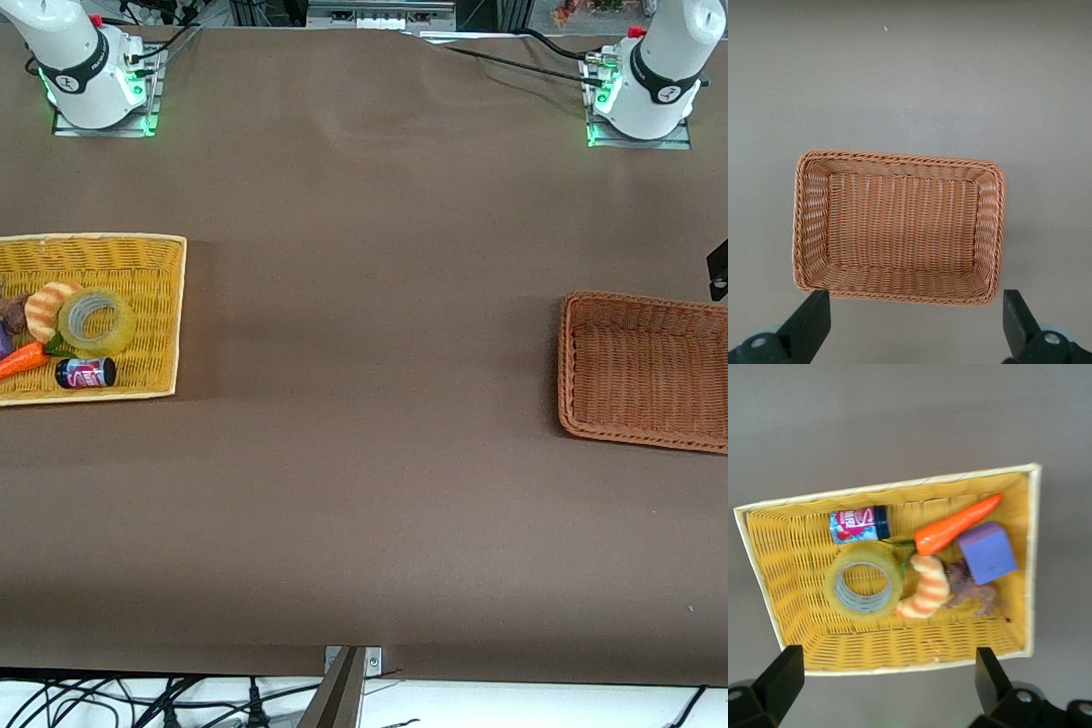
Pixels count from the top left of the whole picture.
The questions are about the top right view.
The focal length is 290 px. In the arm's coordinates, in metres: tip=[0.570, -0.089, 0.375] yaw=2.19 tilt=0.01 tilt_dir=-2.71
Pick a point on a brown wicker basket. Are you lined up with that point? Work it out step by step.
Brown wicker basket: pixel (899, 158)
Spot straight below the gripper: (930, 203)
Gap right in the image ≈ -0.048 m
Gap up in the image ≈ 0.083 m
Image right, in the arm's axes = (cos(yaw), sin(yaw)) = (cos(2.19), sin(2.19)) = (-0.580, 0.814)
Image up, in the arm's axes = (-sin(yaw), cos(yaw)) = (-0.814, -0.580)
Move = gap right × image right + gap up × image up = -0.048 × (-0.580, 0.814) + 0.083 × (-0.814, -0.580) = (-0.040, -0.087) m
Goal = tip + move = (0.570, -0.089) + (-0.040, -0.087) = (0.530, -0.176) m
Length of the move = √((-0.040)² + (-0.087)²) = 0.096 m
Lined up (within 0.02 m)? 0.096 ≥ 0.02, so no
